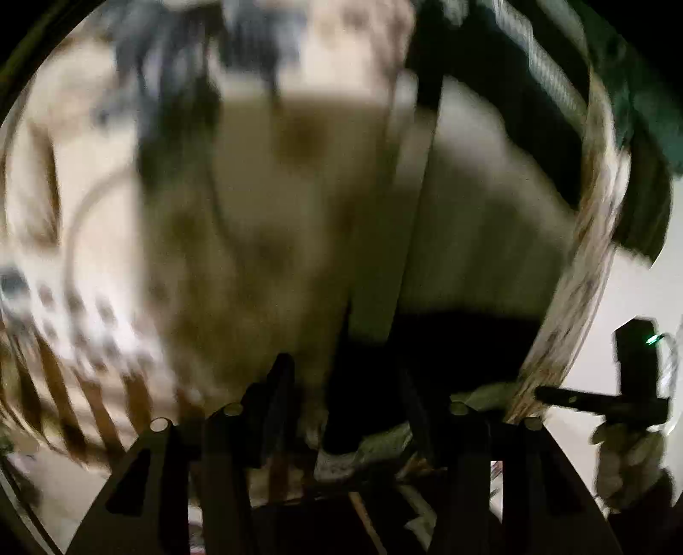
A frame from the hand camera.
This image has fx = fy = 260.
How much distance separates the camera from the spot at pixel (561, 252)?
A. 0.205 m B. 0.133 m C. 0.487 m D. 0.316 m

A

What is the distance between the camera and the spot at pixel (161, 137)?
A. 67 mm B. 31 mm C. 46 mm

A

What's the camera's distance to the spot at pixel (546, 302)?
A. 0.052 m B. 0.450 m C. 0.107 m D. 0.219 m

D

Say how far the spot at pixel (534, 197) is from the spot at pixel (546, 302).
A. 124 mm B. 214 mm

A

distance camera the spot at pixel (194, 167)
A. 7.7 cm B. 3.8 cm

A

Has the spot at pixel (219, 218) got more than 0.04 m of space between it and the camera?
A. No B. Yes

B

